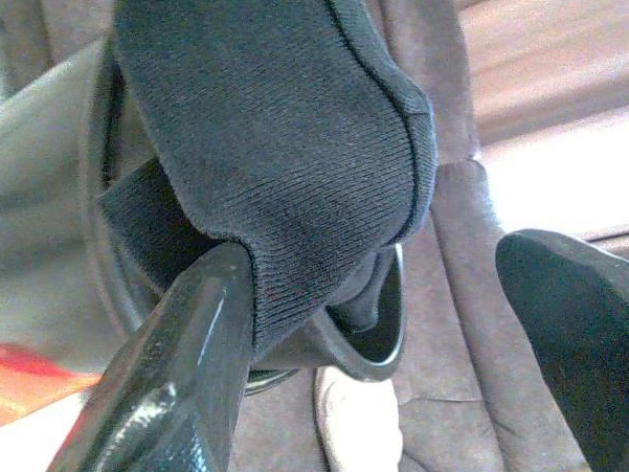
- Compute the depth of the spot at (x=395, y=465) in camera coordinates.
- 79.3 cm
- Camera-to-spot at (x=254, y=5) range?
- 12.5 cm
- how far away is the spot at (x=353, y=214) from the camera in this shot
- 11.3 cm
